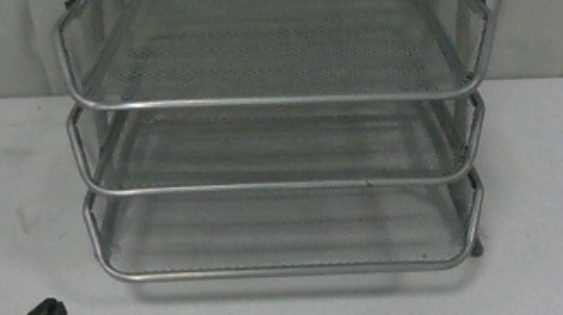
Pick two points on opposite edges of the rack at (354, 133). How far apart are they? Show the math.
Real size ≈ 24.5 cm
Opposite edges: (64, 71), (487, 60)
Size in the image = √((487 - 64)² + (71 - 60)²) = 423 px
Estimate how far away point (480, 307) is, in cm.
46.9
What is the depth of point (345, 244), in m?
0.530
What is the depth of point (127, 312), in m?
0.471
